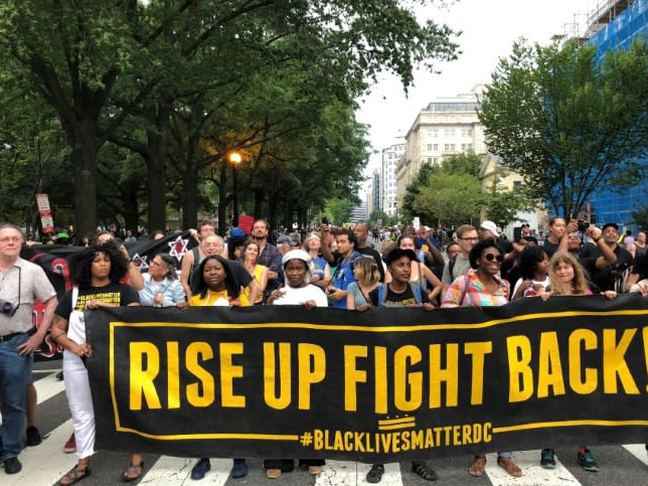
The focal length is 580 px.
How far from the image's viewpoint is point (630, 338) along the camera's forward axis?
14.7 ft

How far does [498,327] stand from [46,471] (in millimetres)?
3776

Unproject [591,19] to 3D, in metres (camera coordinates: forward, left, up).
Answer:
(43.81, -20.77, 17.36)

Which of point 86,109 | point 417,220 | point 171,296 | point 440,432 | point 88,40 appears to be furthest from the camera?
point 417,220

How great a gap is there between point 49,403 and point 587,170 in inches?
991

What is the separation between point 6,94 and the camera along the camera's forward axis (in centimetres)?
1900

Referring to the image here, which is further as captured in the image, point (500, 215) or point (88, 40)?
point (500, 215)

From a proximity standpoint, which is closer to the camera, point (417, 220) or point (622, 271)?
point (622, 271)

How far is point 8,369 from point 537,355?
420 centimetres

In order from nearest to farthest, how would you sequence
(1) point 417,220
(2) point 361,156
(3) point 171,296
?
(3) point 171,296 < (1) point 417,220 < (2) point 361,156

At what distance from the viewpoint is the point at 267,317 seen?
4.53 m

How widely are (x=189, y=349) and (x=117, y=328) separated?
593 mm

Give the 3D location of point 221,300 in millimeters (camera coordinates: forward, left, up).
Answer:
(4857, 841, -472)

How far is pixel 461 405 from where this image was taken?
442cm

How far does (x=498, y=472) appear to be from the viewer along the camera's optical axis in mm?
4546

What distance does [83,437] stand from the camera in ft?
15.0

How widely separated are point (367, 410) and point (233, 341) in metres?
1.15

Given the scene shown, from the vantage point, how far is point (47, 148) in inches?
1261

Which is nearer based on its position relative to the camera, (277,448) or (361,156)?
(277,448)

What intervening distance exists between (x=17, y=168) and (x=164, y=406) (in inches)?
1348

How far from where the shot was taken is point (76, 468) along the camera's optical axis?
4.62 metres

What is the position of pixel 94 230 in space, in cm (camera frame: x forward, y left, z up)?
(1527, 593, 32)

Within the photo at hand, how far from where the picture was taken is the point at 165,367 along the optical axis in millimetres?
4603
